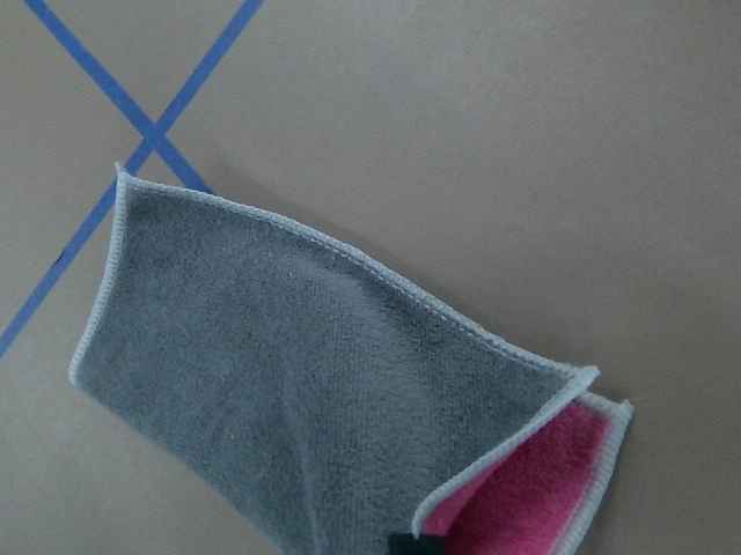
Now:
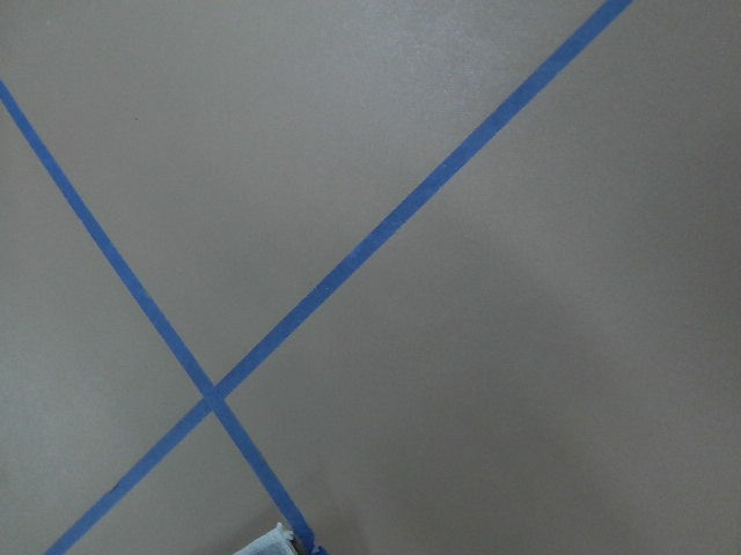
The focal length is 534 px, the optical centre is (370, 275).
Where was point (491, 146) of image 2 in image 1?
out of view
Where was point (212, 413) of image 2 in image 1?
[153, 151]
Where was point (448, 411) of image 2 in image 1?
[405, 80]
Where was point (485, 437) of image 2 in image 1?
[448, 99]
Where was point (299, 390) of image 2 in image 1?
[242, 102]
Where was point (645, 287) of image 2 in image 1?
out of view
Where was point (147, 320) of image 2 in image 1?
[86, 75]
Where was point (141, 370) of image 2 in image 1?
[83, 128]
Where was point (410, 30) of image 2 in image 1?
out of view
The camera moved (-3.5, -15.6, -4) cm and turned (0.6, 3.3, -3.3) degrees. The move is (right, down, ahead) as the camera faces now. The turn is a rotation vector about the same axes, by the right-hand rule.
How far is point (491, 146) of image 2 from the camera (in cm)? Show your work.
Same point in image 1: out of view, so can't triangulate
Depth: about 28.9 cm
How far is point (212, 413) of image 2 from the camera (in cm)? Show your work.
Same point in image 1: (153, 151)
Lens distortion: small
Corrected for the turn = (153, 151) rotated by (-0.6, -3.3, 3.3) degrees = (124, 140)
Parallax in y = 140 - 413 = -273 px
Pixels from centre = 140 - 275 = -135 px
Depth = (focal length * move down - pixels from centre * move ahead) / parallax = (534 * (-15.6) - (-135) * (-4)) / (-273) = (-8330.4 - 540) / (-273) = -8870.4 / (-273) = 32.5 cm
